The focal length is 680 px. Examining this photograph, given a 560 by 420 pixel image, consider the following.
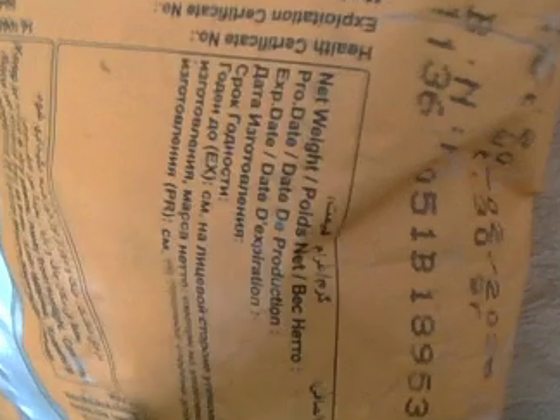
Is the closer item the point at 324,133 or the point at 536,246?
the point at 324,133

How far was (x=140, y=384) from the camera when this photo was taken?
0.081 meters

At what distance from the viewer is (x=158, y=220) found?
0.072 metres

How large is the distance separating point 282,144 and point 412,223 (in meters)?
0.014

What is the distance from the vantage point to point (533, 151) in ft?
0.213

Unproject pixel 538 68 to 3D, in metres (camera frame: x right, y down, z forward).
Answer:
(0.024, -0.013, 0.061)

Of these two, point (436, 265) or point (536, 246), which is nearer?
point (436, 265)

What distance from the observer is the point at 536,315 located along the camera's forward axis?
0.292 ft

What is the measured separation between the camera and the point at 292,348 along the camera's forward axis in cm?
6.9

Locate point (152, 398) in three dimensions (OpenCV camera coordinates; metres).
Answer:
(-0.015, 0.022, 0.081)

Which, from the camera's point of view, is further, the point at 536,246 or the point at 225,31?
the point at 536,246

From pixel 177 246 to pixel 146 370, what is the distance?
18 mm

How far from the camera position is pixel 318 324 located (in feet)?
0.221

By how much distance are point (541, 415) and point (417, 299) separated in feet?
0.124

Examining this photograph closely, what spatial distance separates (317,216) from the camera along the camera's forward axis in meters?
0.064

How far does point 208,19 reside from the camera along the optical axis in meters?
0.066

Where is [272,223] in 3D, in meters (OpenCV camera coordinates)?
(-0.001, 0.001, 0.066)

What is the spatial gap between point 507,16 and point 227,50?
26mm

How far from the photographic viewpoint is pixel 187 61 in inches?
2.65
